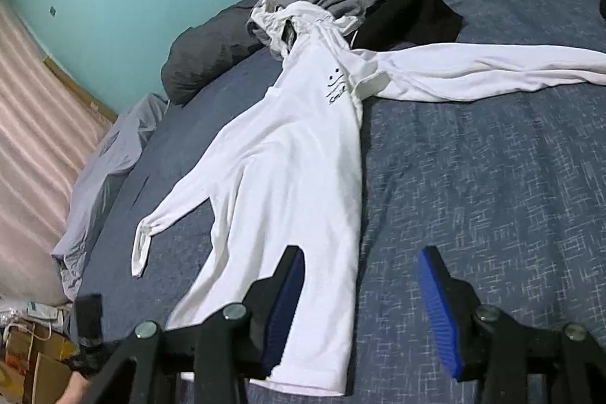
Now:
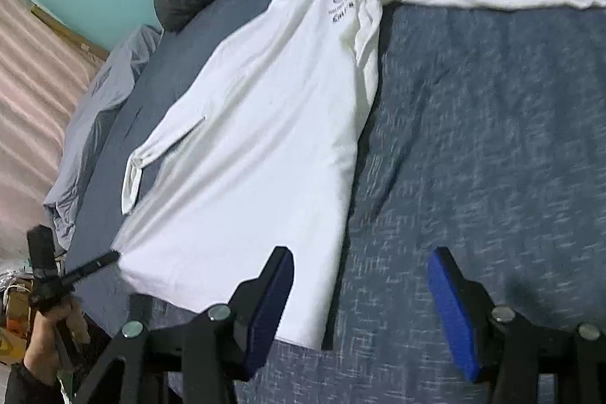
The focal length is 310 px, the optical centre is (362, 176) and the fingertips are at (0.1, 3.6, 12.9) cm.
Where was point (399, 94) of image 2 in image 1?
[372, 186]
